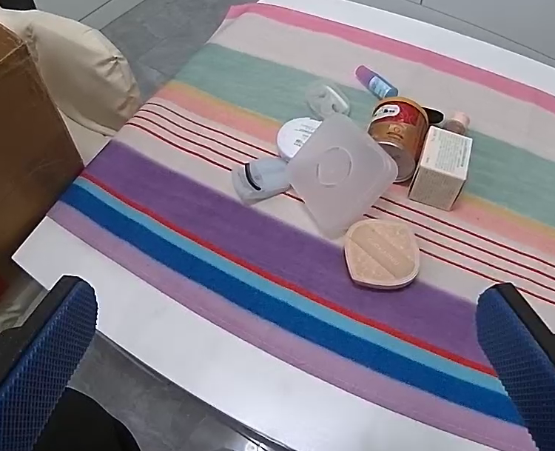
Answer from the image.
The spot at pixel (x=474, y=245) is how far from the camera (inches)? About 15.2 inches
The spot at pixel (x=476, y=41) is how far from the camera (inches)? About 21.2 inches
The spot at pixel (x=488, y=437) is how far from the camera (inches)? About 11.8 inches
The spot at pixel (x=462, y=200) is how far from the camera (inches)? About 16.3 inches
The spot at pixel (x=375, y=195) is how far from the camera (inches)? About 14.8 inches
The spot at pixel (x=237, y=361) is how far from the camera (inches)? About 13.8 inches
